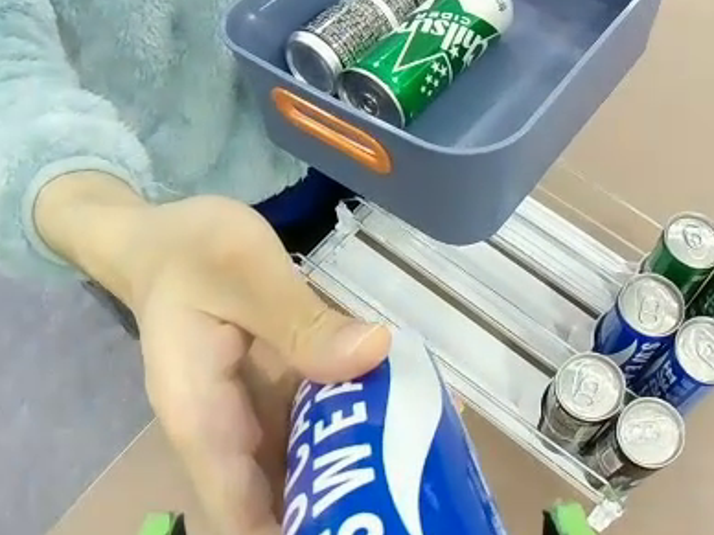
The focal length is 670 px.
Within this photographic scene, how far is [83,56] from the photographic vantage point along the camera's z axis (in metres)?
0.45

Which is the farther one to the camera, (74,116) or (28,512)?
(28,512)

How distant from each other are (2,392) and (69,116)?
5.211ft

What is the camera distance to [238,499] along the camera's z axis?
20.2 cm

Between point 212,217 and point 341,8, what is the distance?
9.79 inches

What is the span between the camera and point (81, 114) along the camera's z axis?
303 millimetres

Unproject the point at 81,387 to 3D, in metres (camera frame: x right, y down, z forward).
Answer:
(-0.712, 0.300, 1.590)

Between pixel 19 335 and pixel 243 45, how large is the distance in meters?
1.59

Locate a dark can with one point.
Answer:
(365, 19)

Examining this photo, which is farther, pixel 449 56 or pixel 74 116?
pixel 449 56

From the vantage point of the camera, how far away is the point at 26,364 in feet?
5.36

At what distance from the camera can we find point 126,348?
1.64 metres

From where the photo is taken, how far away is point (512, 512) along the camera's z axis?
1.724 feet

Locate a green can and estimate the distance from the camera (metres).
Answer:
(429, 45), 0.387 metres

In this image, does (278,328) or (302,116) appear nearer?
(278,328)

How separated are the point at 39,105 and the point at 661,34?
76.9 cm

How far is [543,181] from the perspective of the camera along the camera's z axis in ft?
2.22

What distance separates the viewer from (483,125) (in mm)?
407

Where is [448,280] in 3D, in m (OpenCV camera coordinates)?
(0.087, 0.012, 0.631)
